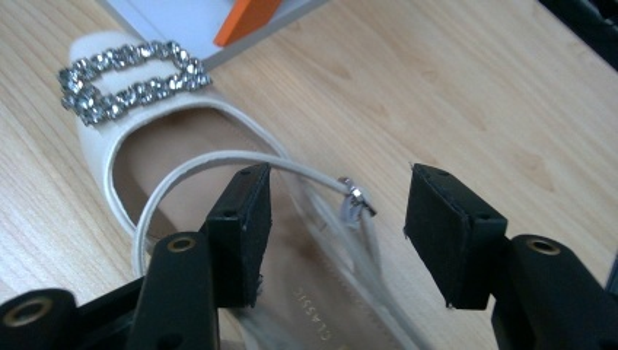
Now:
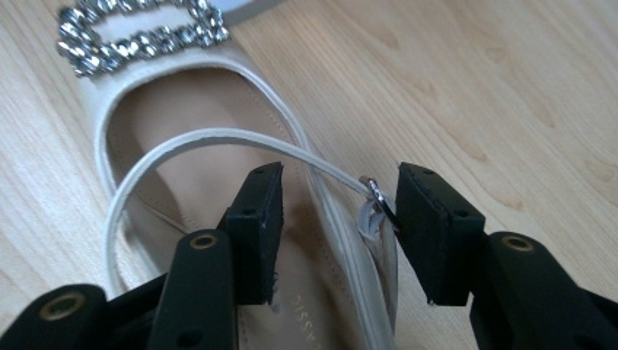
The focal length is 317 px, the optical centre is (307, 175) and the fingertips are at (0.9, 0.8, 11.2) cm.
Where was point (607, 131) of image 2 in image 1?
[526, 129]
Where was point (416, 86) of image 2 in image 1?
[369, 108]
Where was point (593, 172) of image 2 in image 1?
[522, 163]
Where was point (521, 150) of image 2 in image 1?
[463, 152]
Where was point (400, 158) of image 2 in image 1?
[365, 169]
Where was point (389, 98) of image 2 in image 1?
[349, 120]
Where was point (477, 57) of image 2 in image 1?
[415, 80]
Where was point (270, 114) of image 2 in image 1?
[250, 143]
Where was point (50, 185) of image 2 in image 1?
[49, 231]
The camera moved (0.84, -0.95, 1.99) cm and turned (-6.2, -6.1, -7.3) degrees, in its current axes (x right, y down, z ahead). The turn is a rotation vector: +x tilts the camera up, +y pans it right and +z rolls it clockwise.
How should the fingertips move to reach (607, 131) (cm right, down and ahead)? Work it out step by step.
Match in image 1: (526, 129)
Lens distortion: small
Corrected for the turn = (526, 129) rotated by (6.2, 6.1, 7.3) degrees = (592, 122)
Disparity in x = 592 − 607 = -15 px
Pixels from centre = 592 − 307 = 285 px
Depth = (focal length × move right − pixels from centre × move ahead) ÷ disparity = (317 × 0.84 − 285 × 1.99) ÷ (-15) = (266.28 − 567.15) ÷ (-15) = -300.87 ÷ (-15) = 20.1 cm
Right of the camera = (x − centre x) × depth ÷ focal length = (607 − 307) × 20.1 ÷ 317 = 19.0 cm
Down from the camera = (y − centre y) × depth ÷ focal length = (131 − 175) × 20.1 ÷ 317 = -2.8 cm
Offset = (right, down, depth) − fingertips = (19.0, -2.8, 20.1) − (0.9, 0.8, 11.2) = (18.1, -3.6, 8.9) cm
Between the fingers? no
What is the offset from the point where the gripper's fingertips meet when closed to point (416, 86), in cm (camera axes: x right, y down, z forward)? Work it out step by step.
Match in image 1: (369, 108)
Lens distortion: small
Corrected for the turn = (369, 108) rotated by (6.2, 6.1, 7.3) degrees = (418, 80)
Disparity in y = 80 − 86 = -6 px, too small to triangulate
Depth by eye ≈ 18.5 cm
Right of the camera = (x − centre x) × depth ÷ focal length = (416 − 307) × 18.5 ÷ 317 = 6.4 cm
Down from the camera = (y − centre y) × depth ÷ focal length = (86 − 175) × 18.5 ÷ 317 = -5.2 cm
Offset = (right, down, depth) − fingertips = (6.4, -5.2, 18.5) − (0.9, 0.8, 11.2) = (5.5, -6.0, 7.3) cm
Between the fingers? no
